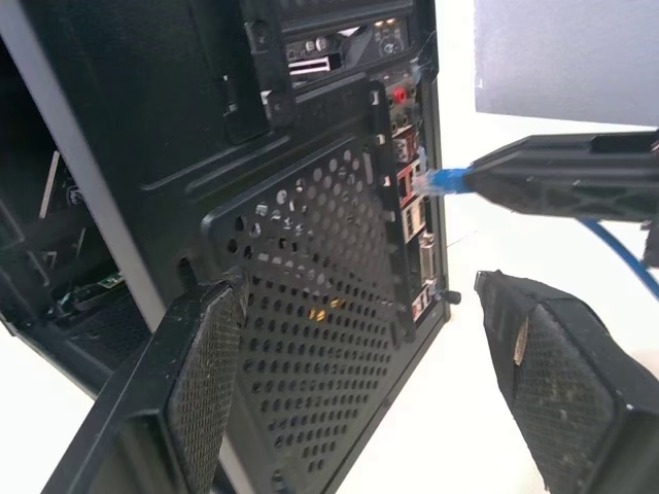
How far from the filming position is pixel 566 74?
0.67 metres

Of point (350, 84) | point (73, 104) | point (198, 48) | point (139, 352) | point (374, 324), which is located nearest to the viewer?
point (139, 352)

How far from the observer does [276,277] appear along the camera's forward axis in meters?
0.15

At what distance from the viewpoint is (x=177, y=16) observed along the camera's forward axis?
106 mm

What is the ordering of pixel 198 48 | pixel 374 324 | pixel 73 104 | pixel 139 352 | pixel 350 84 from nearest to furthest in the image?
pixel 139 352
pixel 73 104
pixel 198 48
pixel 350 84
pixel 374 324

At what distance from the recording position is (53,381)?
0.31 metres

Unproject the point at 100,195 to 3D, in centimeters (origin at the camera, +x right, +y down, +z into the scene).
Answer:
(-5.7, -1.3, 9.9)

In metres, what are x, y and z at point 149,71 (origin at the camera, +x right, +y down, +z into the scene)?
(-0.046, -0.045, 0.103)

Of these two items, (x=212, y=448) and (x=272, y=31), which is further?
(x=272, y=31)

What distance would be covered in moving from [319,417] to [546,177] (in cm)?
14.2

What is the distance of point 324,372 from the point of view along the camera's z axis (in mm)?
188

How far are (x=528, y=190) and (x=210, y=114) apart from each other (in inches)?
4.88

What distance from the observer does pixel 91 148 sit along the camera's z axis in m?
0.09

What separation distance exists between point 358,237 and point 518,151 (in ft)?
0.26

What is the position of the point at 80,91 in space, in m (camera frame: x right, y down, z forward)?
(-0.056, -0.036, 0.090)

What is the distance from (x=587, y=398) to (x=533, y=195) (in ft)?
0.39

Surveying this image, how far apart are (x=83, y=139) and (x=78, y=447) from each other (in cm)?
6.8

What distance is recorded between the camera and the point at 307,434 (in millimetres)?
188

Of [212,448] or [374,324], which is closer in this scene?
[212,448]

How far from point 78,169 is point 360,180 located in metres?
0.12

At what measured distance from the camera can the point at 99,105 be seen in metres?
0.09

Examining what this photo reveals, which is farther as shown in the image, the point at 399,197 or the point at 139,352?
the point at 399,197

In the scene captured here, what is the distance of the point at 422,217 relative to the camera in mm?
241
